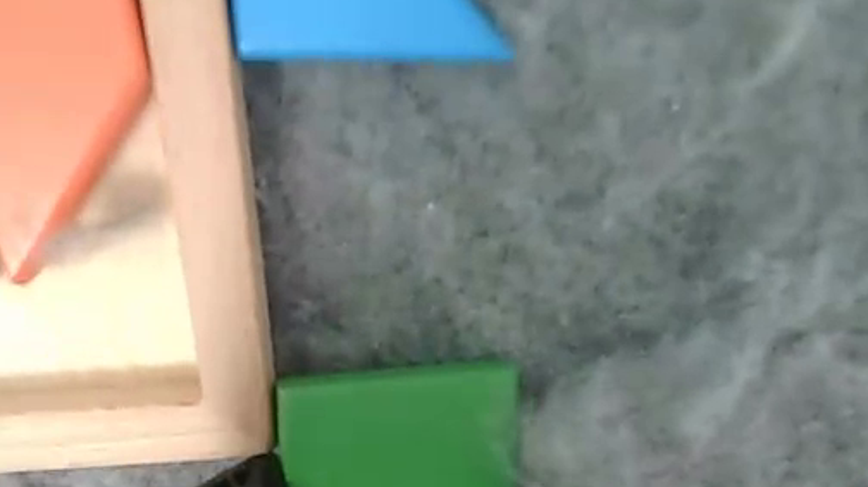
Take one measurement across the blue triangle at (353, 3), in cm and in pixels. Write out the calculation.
Real span: about 2.9 cm
Opposite edges: (233, 3), (472, 3)
Span in pixels = 472 - 233 = 239 px
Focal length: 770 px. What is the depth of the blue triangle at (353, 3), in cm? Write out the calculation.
Depth = focal length * real span / span in pixels = 770 * 2.9 / 239 = 9.3 cm
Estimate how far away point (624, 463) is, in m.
0.13
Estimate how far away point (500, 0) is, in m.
0.10
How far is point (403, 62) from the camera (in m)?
0.10
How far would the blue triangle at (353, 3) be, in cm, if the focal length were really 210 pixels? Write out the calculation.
Depth = focal length * real span / span in pixels = 210 * 2.9 / 239 = 2.5 cm
